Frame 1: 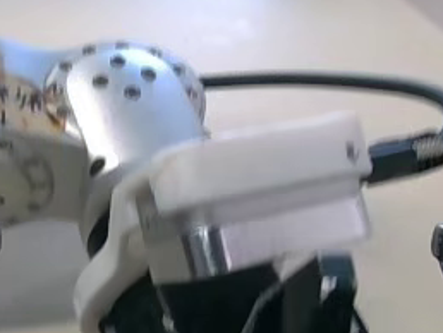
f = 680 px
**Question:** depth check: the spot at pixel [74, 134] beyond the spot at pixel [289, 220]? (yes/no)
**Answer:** Yes

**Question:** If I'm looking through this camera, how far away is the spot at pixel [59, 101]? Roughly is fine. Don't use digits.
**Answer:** Twenty-one centimetres

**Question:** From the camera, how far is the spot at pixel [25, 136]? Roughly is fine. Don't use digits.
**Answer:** Twenty centimetres

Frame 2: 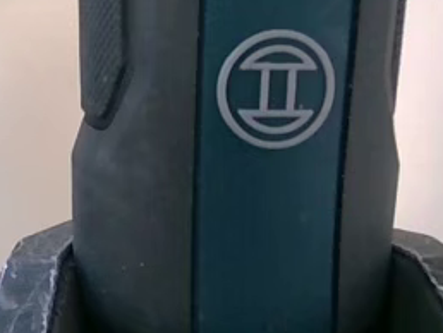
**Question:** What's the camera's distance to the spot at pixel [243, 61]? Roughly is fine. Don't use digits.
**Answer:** Six centimetres

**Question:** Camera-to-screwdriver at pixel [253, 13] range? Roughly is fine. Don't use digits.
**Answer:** Six centimetres

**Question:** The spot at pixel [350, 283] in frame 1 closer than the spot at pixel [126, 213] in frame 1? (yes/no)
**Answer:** Yes

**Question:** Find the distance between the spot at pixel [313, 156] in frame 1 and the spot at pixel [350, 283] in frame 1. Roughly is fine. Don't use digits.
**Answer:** Five centimetres

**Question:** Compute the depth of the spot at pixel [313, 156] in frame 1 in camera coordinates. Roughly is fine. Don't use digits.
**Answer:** Thirteen centimetres

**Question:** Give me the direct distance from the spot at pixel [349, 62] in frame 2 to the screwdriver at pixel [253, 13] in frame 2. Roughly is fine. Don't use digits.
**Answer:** One centimetre

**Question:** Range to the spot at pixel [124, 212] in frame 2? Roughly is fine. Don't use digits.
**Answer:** Seven centimetres

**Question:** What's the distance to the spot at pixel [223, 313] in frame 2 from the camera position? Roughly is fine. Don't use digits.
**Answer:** Seven centimetres

